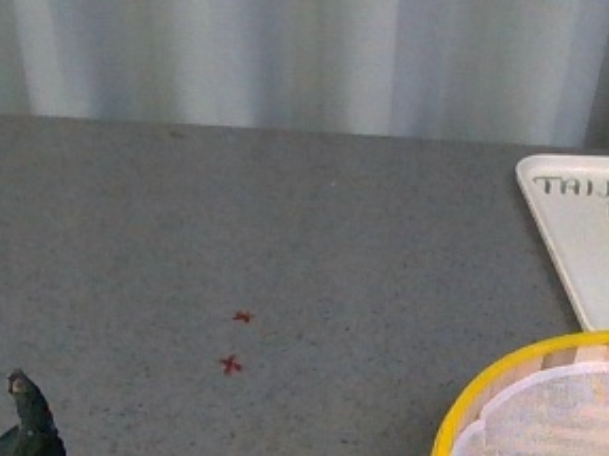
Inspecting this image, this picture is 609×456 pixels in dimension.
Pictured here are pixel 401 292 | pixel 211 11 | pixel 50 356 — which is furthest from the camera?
pixel 211 11

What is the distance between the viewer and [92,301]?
1.764 ft

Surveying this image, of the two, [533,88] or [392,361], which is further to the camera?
[533,88]

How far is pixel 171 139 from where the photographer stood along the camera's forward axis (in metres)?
0.776

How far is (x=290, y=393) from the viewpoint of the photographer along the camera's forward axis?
1.523ft

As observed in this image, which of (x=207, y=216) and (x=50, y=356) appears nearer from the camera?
(x=50, y=356)

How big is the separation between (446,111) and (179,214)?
0.906 feet

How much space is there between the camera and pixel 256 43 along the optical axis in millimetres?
748

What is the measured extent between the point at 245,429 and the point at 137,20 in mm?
443

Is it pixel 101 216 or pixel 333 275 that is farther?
pixel 101 216

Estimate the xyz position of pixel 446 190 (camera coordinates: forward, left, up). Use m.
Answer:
(0.699, -0.117, 0.030)

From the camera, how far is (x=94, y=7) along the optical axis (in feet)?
2.460

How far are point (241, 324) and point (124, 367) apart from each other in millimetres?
78

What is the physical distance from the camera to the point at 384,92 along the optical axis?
744 millimetres

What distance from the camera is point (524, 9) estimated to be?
2.339 ft

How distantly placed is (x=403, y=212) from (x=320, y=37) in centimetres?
18.5

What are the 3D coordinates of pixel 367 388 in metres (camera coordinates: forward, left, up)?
(0.469, -0.035, -0.089)

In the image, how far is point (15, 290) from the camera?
54.8 cm

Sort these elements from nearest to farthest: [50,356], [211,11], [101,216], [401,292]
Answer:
1. [50,356]
2. [401,292]
3. [101,216]
4. [211,11]

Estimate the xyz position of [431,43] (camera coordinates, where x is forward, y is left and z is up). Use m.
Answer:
(0.739, -0.110, 0.159)

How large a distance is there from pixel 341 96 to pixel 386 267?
0.224 metres

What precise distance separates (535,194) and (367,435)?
33.0cm

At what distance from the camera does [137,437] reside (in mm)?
431
